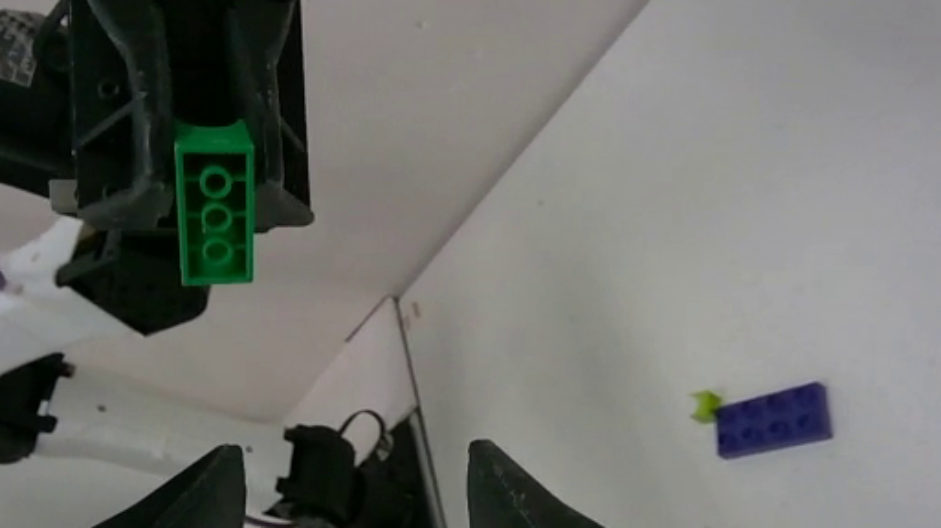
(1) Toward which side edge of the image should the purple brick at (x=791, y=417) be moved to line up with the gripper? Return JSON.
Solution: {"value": "left"}
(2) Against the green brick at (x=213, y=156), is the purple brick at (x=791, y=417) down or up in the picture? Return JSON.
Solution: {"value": "down"}
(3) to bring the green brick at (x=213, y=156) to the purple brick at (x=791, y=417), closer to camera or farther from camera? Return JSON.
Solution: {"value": "farther"}
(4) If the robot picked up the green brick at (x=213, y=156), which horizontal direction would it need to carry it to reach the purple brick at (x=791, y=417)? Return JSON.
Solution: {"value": "right"}
